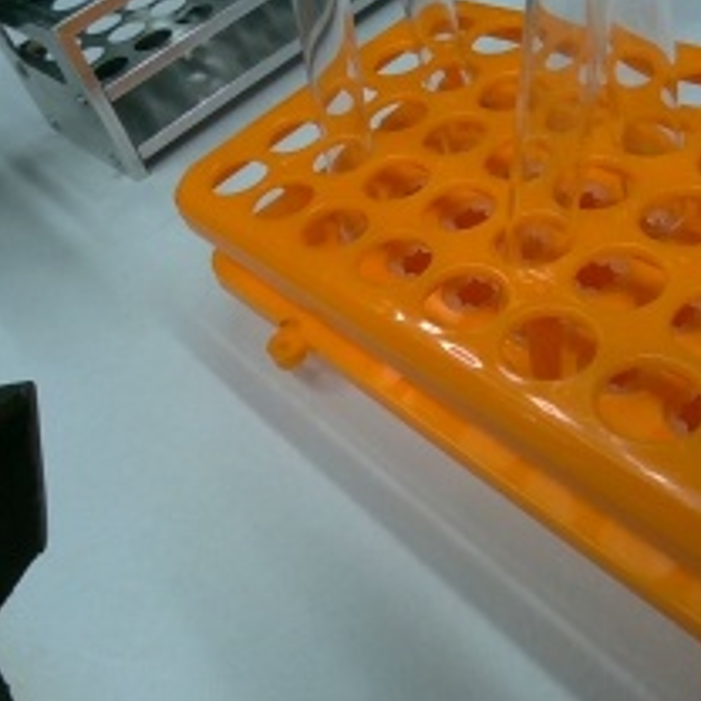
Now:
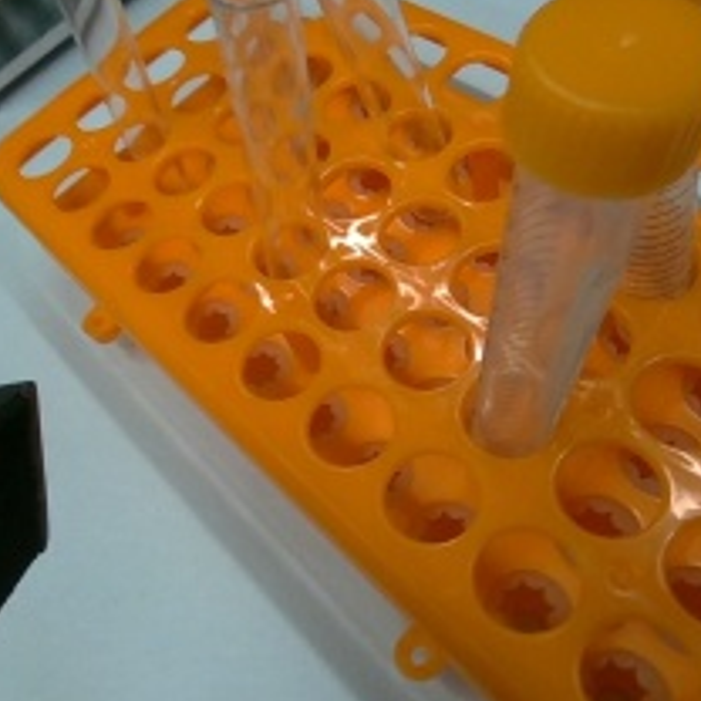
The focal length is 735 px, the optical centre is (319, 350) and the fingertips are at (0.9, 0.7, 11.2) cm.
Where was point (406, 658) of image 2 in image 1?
out of view
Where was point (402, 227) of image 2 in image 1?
[657, 215]
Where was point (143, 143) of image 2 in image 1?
[344, 160]
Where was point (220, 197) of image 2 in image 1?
[447, 195]
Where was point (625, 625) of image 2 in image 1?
out of view
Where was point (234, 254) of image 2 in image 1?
[470, 246]
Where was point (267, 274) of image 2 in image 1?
[511, 263]
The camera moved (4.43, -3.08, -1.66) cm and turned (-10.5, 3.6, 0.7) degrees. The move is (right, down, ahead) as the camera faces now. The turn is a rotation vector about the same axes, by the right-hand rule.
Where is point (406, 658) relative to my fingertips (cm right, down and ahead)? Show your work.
Same point in image 1: out of view, so can't triangulate
Depth by eye ≈ 15.6 cm
Right of the camera = (x - centre x) · depth / focal length = (406 - 319) · 15.6 / 735 = 1.8 cm
Down from the camera = (y - centre y) · depth / focal length = (658 - 350) · 15.6 / 735 = 6.5 cm
From the fingertips = (right, down, depth) - fingertips = (1.8, 6.5, 15.6) - (0.9, 0.7, 11.2) = (0.9, 5.8, 4.4) cm
Between the fingers? no
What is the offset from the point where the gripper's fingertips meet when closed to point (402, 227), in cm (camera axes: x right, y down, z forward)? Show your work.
Same point in image 1: (657, 215)
Lens distortion: small
Without the rotation = (657, 215) rotated by (10.5, -3.6, -0.7) degrees = (616, 71)
Shift in x = 616 - 402 = 214 px
Pixels from centre = 616 - 319 = 297 px
Depth = (focal length · move right - pixels from centre · move ahead) / shift = (735 · 4.43 - 297 · (-1.66)) / 214 = (3256.05 - (-493.02)) / 214 = 3749.07 / 214 = 17.5 cm
Right of the camera = (x - centre x) · depth / focal length = (402 - 319) · 17.5 / 735 = 2.0 cm
Down from the camera = (y - centre y) · depth / focal length = (227 - 350) · 17.5 / 735 = -2.9 cm
From the fingertips = (right, down, depth) - fingertips = (2.0, -2.9, 17.5) - (0.9, 0.7, 11.2) = (1.1, -3.6, 6.3) cm
Between the fingers? no
